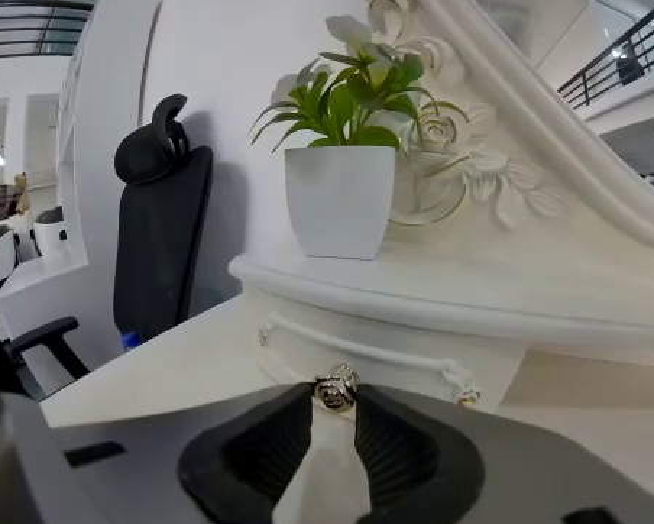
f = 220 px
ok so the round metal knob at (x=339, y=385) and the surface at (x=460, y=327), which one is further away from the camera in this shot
The farther one is the round metal knob at (x=339, y=385).
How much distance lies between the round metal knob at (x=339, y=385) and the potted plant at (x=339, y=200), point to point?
About 0.101 m.
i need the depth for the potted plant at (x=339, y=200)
The depth is 0.125 m.
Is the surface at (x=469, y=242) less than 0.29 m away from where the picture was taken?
Yes.
